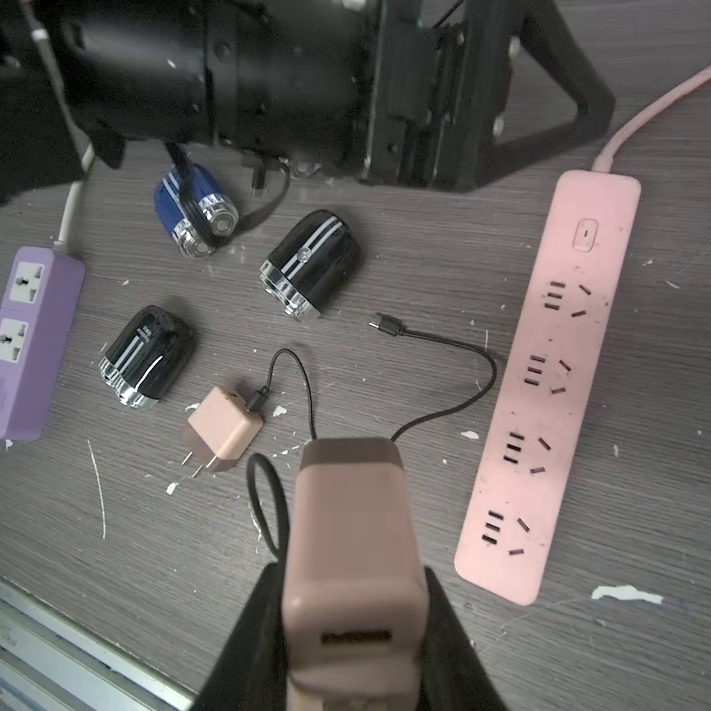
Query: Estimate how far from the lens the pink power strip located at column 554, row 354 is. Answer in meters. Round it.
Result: roughly 0.22 meters
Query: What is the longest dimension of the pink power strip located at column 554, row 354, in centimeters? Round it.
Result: roughly 23 centimeters
